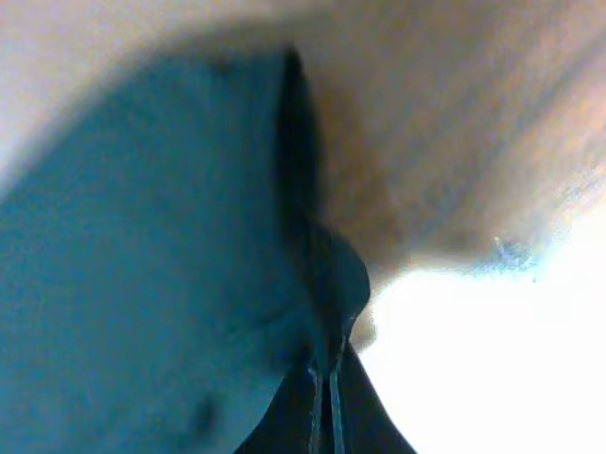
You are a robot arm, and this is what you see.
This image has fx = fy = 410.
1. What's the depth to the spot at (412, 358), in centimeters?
12.7cm
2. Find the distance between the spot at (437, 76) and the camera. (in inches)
4.2in
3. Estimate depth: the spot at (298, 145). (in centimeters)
12.6cm
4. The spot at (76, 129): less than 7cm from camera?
nope
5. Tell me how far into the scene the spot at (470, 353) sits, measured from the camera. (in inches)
4.7in
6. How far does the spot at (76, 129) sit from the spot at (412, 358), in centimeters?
14.6cm
